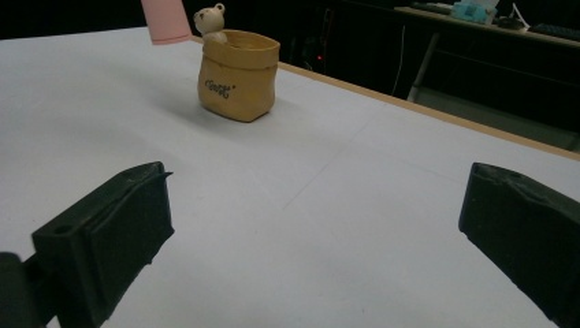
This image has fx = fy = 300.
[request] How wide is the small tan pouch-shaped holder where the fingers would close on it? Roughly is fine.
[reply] 0.08 m
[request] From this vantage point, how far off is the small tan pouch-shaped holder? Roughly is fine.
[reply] 0.28 m
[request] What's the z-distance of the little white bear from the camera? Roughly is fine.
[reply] 0.27 m
